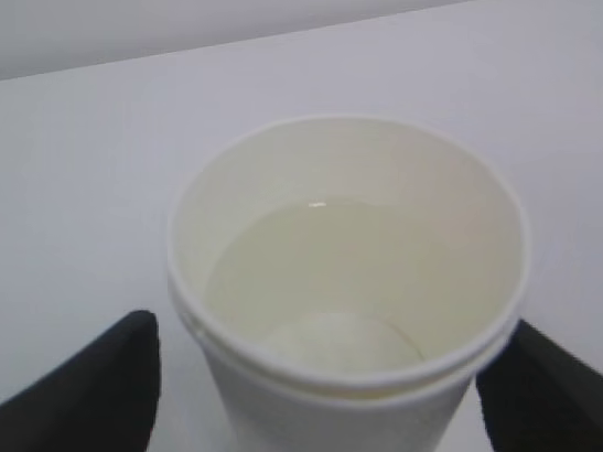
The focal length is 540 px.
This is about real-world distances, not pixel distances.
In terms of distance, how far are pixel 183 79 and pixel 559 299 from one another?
0.25m

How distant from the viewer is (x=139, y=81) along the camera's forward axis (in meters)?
0.34

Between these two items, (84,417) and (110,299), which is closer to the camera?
(84,417)

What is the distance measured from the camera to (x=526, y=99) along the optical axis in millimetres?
311

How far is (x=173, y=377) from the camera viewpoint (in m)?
0.17

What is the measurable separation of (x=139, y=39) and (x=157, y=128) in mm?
120

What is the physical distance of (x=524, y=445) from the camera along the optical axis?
0.10 meters

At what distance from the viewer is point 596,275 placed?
204 millimetres

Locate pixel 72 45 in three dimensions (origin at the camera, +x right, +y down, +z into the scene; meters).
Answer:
(-0.154, -0.121, 0.365)

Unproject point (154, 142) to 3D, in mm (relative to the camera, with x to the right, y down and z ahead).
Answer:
(-76, -43, 282)

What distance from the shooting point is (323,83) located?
1.090ft

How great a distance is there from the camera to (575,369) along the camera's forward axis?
0.09m

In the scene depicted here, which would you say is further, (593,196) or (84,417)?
(593,196)

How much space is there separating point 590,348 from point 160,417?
138 mm

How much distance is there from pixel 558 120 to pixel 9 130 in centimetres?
29.6

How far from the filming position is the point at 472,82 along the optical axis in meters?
0.33

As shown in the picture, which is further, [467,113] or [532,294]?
[467,113]

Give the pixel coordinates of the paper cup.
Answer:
(351,302)
